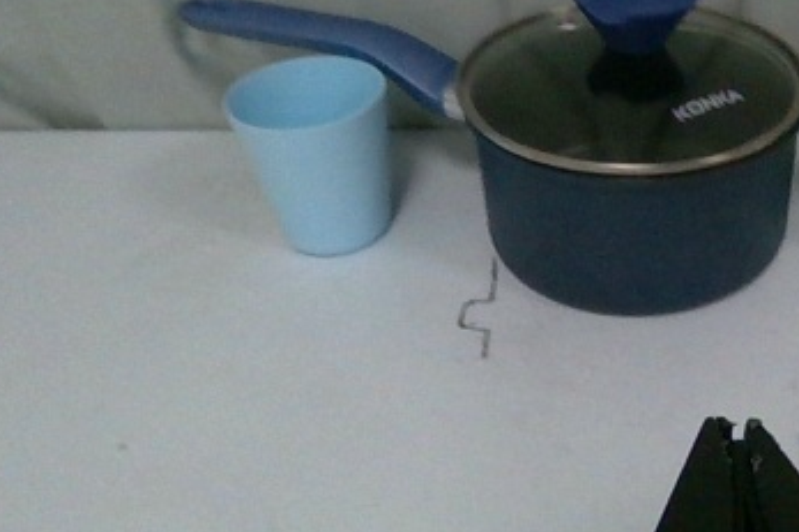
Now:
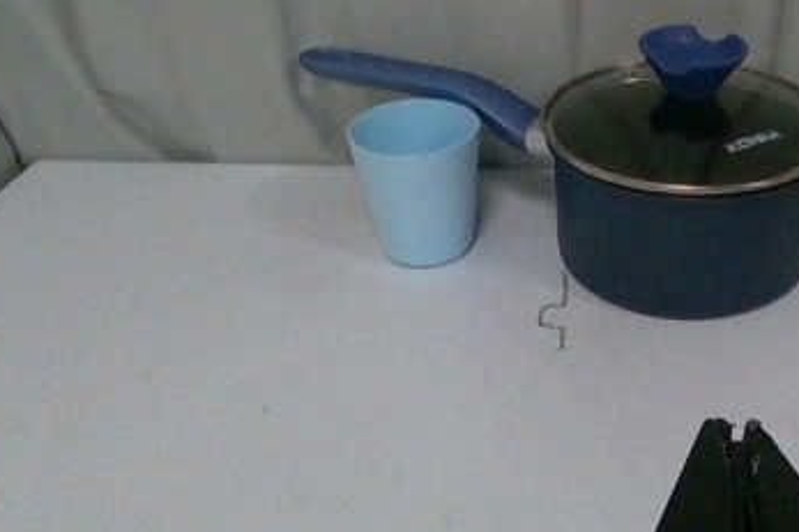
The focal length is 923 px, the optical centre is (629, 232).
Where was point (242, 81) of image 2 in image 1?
[116, 36]
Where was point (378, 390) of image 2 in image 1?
[262, 414]
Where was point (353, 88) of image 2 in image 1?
[244, 42]
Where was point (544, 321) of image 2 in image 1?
[466, 321]
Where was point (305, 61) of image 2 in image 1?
[185, 13]
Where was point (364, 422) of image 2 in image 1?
[241, 457]
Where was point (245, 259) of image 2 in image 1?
[122, 248]
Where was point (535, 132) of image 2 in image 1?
[452, 95]
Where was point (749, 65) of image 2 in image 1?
[707, 5]
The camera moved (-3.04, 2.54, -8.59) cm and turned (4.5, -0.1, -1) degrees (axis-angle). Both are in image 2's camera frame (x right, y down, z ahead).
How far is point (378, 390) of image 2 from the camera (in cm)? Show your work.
Match in image 1: (262, 414)
Lens distortion: small
Corrected for the turn = (262, 414) rotated by (-4.5, 0.1, 1) degrees = (253, 484)
Parallax in x = 253 - 378 = -125 px
Pixels from centre = 253 - 629 = -376 px
Depth = (focal length × move right - pixels from centre × move ahead) / parallax = (923 × (-3.04) - (-376) × (-8.59)) / (-125) = (-2805.92 - 3229.84) / (-125) = -6035.76 / (-125) = 48.3 cm
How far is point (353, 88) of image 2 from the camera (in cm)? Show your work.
Match in image 1: (244, 42)
Lens distortion: small
Corrected for the turn = (244, 42) rotated by (-4.5, 0.1, 1) degrees = (254, 110)
Parallax in x = 254 - 353 = -99 px
Pixels from centre = 254 - 629 = -375 px
Depth = (focal length × move right - pixels from centre × move ahead) / parallax = (923 × (-3.04) - (-375) × (-8.59)) / (-99) = (-2805.92 - 3221.25) / (-99) = -6027.17 / (-99) = 60.9 cm
